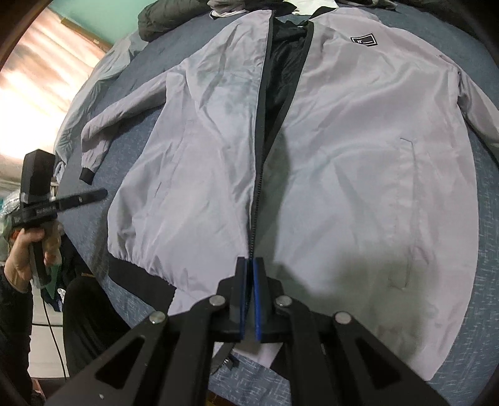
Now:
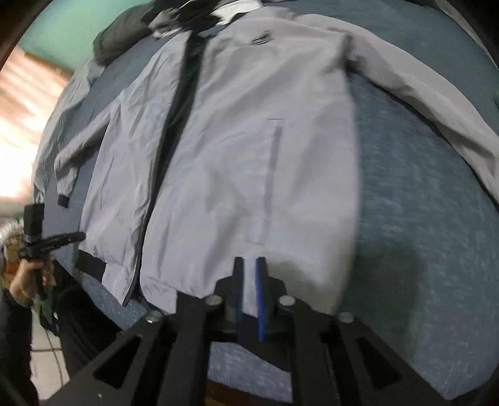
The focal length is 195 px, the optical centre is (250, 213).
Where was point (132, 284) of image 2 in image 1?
hidden
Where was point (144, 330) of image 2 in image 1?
on the gripper
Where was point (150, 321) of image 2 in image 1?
on the gripper
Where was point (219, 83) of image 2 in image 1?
[331, 74]
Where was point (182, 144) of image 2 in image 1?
[290, 135]
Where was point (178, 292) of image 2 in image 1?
hidden
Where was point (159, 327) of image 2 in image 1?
on the gripper
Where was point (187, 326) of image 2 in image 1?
on the gripper
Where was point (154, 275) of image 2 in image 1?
hidden
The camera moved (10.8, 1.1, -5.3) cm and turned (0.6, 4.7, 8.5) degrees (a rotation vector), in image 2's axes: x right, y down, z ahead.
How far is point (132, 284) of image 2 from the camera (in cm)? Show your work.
In image 1: hidden, so can't triangulate
Depth by eye ≈ 21.6 cm
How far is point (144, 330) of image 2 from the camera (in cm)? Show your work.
In image 1: it moves with the camera, so can't triangulate
Depth by eye ≈ 5.8 cm
